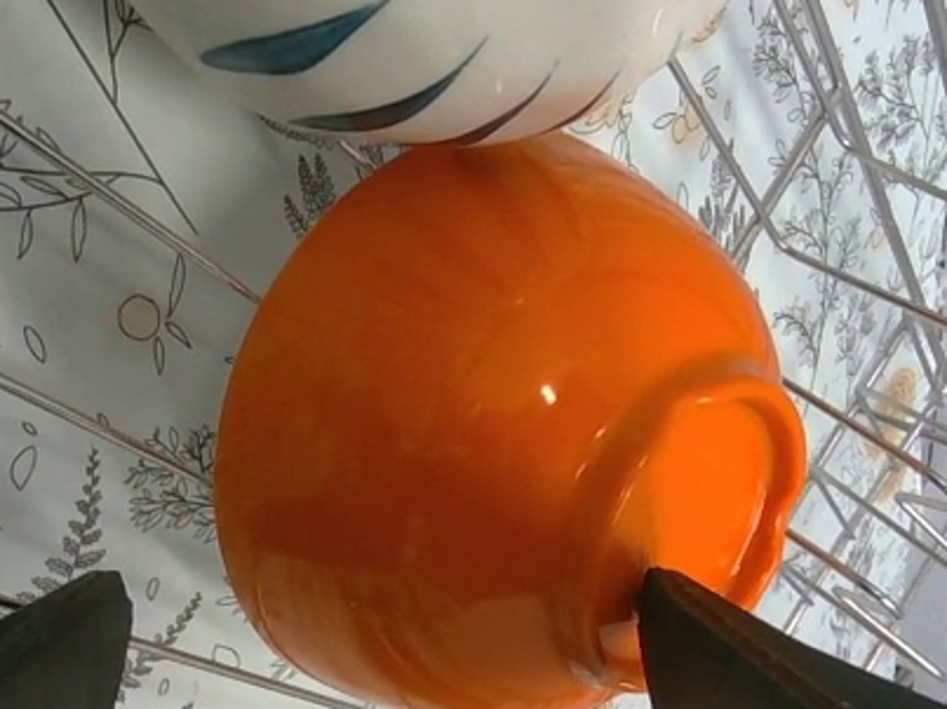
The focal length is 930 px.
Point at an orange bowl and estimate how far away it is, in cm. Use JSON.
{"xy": [506, 395], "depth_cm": 12.6}
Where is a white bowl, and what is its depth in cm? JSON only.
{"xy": [395, 19], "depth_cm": 9.8}
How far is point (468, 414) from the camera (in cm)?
12.7
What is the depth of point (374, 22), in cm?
9.8
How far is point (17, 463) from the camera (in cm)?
16.1
